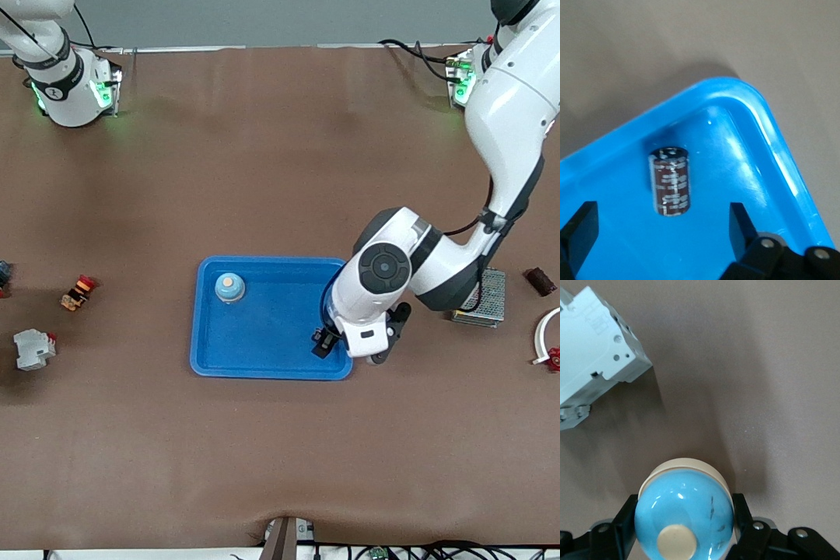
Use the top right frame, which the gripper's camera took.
the capacitor at (670, 181) L-R distance from jaws (cm; count left as positive) = -0.4
the capacitor at (670, 181) height off gripper centerline, wrist view (cm; count down as positive) = -1.6
camera depth of the capacitor at (670, 181) (cm) = 18.8
